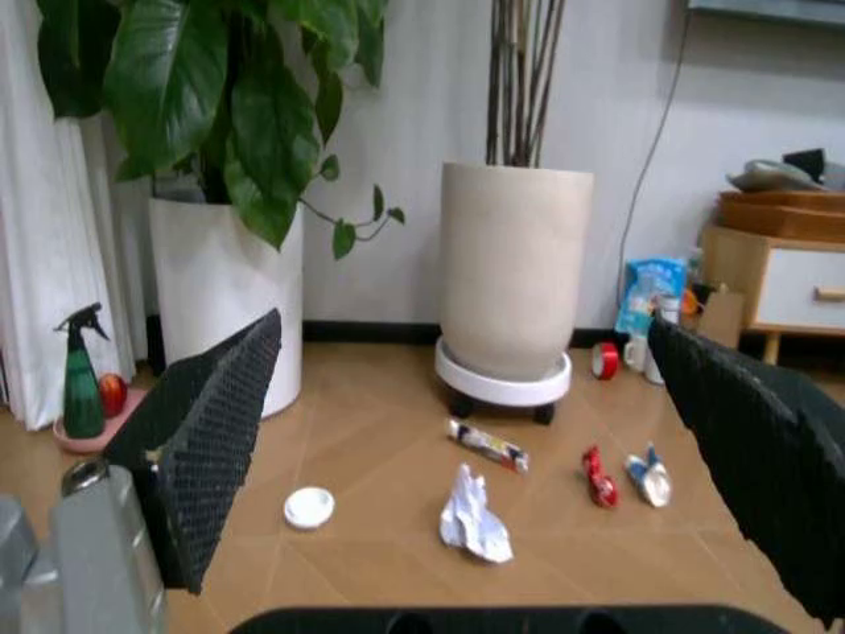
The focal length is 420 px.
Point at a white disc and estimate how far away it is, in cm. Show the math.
Location: (309, 509)
Edge pixels: (283, 507), (334, 507)
Apparent span = 334 - 283 = 51 px
Physical span ≈ 9.9 cm
Depth = focal length * physical span / apparent span = 420 * 9.9 / 51 = 81.5 cm
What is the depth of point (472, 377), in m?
1.131
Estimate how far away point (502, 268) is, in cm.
104.4
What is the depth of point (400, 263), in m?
1.574
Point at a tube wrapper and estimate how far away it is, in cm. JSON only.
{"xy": [487, 445], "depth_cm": 101.5}
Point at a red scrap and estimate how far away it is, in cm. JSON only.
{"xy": [598, 478], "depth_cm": 91.4}
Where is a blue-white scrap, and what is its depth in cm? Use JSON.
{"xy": [650, 476], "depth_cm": 91.1}
